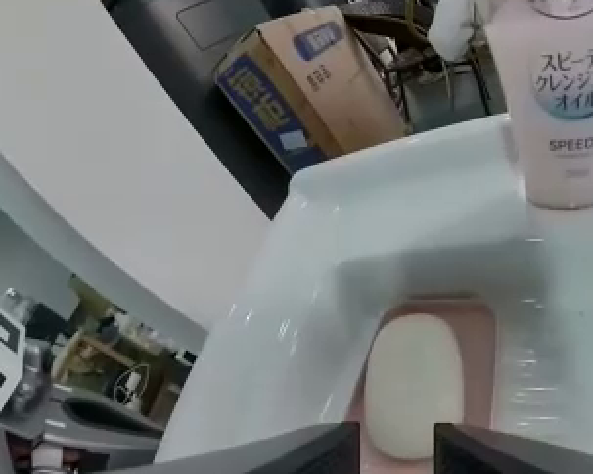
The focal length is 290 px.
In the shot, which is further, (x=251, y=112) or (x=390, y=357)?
(x=251, y=112)

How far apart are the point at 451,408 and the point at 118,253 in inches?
16.18

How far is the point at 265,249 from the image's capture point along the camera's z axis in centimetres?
25.9

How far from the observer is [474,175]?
189mm

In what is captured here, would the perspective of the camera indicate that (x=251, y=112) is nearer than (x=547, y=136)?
No

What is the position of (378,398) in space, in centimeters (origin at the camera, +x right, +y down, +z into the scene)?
(4.2, 9.0, 14.5)

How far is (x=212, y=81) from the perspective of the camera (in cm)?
74.4

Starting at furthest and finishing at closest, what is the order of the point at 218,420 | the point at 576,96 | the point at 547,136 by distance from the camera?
the point at 218,420 > the point at 547,136 > the point at 576,96

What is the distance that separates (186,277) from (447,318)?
38.0cm

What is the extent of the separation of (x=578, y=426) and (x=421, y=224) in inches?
6.31

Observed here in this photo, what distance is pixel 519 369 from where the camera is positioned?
0.125 meters

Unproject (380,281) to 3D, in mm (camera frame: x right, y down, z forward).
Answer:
(58, 31, 200)

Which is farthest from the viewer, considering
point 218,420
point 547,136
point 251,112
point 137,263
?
point 251,112

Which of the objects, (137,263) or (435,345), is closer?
(435,345)

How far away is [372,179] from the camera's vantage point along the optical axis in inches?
9.74

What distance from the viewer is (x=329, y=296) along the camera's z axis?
21.1 cm

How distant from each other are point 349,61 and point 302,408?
102.4 centimetres

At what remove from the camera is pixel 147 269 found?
1.339 feet

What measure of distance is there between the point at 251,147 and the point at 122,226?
45.8 centimetres

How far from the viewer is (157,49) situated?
0.659 meters

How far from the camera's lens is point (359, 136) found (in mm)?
807

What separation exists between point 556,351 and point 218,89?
2.765 feet

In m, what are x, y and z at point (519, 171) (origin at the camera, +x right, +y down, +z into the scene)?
(0.148, -0.052, 0.165)
